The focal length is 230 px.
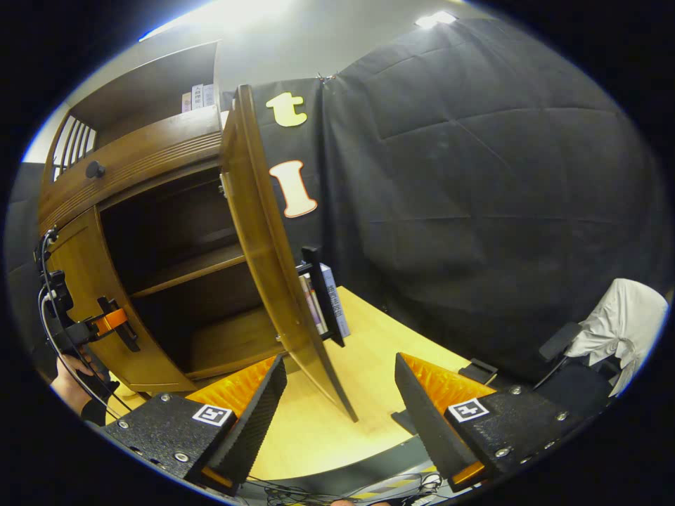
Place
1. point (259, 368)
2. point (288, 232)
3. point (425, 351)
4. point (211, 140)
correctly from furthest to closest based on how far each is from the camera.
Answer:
point (288, 232) → point (425, 351) → point (211, 140) → point (259, 368)

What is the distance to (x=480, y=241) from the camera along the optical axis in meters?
0.56

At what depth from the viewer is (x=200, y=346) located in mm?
547

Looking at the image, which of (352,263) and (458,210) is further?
(352,263)

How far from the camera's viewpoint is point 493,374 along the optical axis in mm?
311

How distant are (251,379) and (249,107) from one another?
22.3cm

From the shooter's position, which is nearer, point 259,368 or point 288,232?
point 259,368

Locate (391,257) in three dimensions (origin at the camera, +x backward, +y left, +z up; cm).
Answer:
(-87.2, -21.6, -2.0)

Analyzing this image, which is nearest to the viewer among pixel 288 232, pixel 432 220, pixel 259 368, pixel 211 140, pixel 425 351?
pixel 259 368

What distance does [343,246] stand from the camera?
3.649 feet

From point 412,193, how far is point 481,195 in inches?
10.26

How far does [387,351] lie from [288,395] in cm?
28.6

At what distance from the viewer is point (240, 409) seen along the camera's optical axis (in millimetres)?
73

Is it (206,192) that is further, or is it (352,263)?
(352,263)

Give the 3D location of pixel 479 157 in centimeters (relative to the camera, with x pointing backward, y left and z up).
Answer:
(-48.3, -39.6, 30.7)

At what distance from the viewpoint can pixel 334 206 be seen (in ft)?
3.59

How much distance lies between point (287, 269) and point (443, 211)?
24.64 inches

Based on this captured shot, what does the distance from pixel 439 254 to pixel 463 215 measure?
0.17 metres

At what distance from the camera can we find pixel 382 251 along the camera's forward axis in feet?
2.98

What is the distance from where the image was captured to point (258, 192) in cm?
15.4

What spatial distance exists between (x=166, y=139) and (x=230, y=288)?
58.9 cm

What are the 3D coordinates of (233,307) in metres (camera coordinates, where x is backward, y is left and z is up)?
(-0.738, 0.380, -0.224)

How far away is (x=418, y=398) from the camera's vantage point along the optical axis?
0.08m
